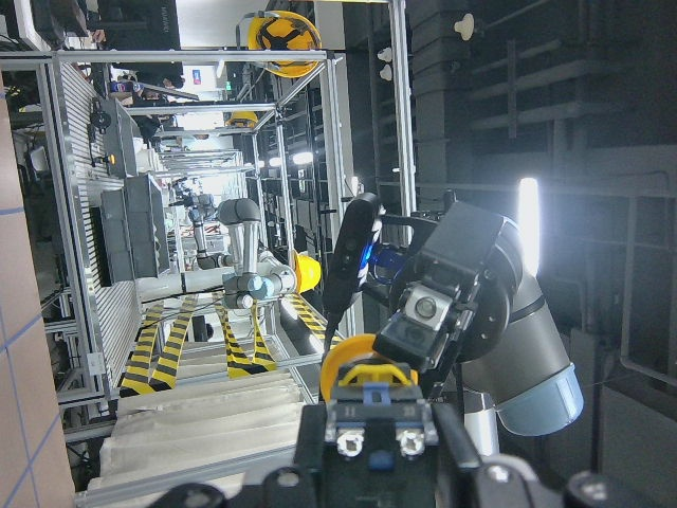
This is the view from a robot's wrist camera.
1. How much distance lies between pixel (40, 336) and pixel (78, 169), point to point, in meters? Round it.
They're about 0.7 metres apart.
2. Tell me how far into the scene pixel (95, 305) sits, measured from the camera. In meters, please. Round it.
I'd estimate 1.7 metres.
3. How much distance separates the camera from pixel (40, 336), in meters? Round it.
That's 1.1 metres.
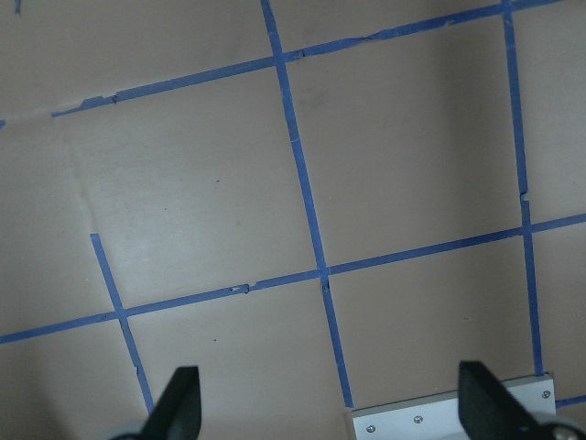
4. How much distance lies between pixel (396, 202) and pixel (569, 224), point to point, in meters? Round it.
They're about 0.2 metres apart.
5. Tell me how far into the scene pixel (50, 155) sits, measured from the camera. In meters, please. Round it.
I'd estimate 0.5 metres.
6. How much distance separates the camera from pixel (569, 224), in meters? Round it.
That's 0.5 metres.
